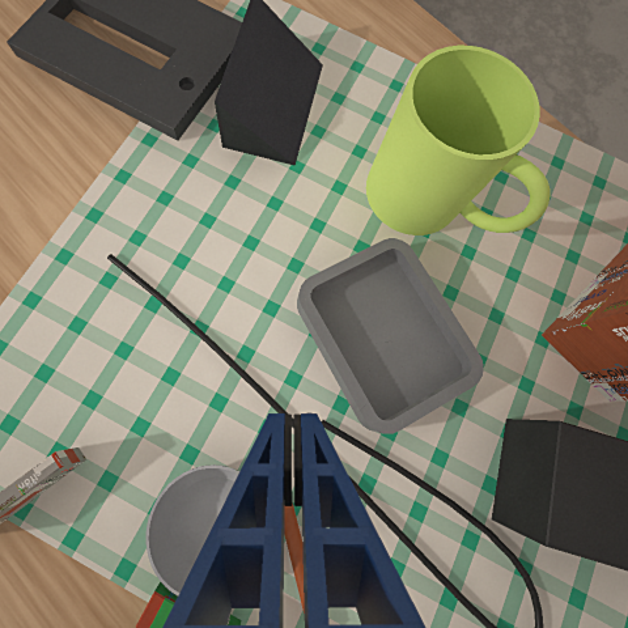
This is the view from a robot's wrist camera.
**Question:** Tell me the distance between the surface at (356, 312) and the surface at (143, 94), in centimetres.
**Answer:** 22 cm.

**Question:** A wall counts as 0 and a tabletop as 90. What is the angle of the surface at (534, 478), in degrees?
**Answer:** 0°.

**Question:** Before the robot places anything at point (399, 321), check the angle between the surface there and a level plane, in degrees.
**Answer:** 0°.

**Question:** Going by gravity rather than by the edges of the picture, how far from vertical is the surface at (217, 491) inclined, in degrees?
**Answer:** 90°.

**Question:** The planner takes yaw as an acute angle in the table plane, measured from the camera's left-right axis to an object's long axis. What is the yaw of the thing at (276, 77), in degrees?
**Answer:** 77°.

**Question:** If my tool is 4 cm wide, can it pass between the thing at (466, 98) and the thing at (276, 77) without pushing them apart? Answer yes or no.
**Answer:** Yes.

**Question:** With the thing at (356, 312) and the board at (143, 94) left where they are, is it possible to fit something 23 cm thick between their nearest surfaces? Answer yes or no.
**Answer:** No.

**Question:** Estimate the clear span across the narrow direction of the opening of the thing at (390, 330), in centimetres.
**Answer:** 7 cm.

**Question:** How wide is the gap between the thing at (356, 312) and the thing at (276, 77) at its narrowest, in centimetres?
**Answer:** 9 cm.

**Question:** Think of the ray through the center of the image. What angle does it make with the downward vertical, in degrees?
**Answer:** 15°.

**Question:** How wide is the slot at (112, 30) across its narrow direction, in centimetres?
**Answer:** 2 cm.

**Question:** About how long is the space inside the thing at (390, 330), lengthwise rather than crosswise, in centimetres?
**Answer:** 9 cm.

